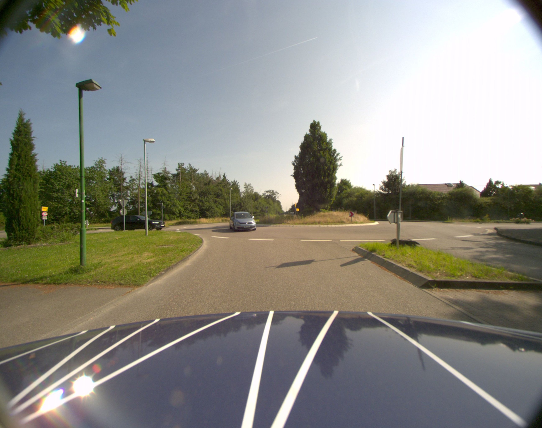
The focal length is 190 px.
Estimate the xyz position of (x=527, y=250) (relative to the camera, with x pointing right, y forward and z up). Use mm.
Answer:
(10352, 7710, -1393)

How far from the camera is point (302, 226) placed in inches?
698

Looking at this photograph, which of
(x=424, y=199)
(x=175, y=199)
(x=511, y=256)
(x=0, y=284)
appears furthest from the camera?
(x=175, y=199)

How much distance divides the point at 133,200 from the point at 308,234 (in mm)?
54347

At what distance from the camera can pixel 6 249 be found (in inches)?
370

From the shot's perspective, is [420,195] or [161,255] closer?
[161,255]

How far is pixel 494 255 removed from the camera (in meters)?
6.97

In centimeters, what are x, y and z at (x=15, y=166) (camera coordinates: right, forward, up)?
(-1250, 926, 241)

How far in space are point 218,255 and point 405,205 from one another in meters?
36.7

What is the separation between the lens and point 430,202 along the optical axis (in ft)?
106

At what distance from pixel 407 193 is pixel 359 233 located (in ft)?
91.7

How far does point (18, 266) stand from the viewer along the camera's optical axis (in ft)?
20.9

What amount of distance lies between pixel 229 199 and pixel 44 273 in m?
52.9

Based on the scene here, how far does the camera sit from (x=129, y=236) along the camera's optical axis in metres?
13.6

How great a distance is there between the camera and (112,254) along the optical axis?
7.32 m

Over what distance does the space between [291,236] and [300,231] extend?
8.80 ft

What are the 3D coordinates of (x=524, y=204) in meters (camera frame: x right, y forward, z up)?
(41.52, 31.35, 1.85)

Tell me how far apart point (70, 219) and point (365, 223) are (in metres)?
55.0

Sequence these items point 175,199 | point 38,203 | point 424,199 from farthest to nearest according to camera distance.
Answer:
point 175,199 → point 424,199 → point 38,203

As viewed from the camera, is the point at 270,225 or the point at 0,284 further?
the point at 270,225

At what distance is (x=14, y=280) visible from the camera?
5.06m

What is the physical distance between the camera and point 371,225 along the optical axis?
62.4ft

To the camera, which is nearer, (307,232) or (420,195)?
(307,232)
